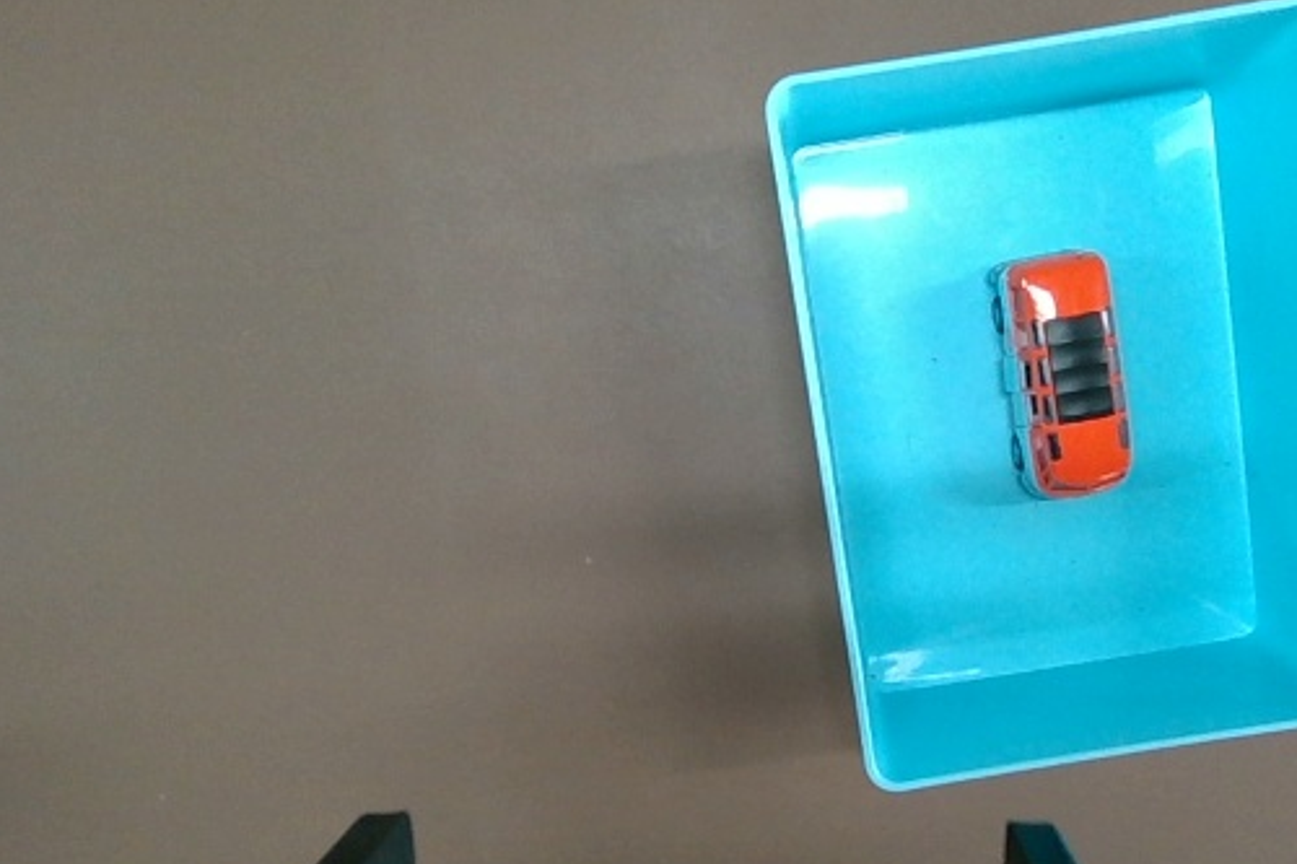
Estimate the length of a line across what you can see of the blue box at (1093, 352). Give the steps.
Physical span ≈ 32.5 cm
Edges: (1045, 41), (1154, 746)
Apparent span = √((1154 − 1045)² + (746 − 41)²) = 713 px
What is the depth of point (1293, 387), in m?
0.492
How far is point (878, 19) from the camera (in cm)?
51.1
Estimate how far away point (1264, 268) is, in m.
0.495
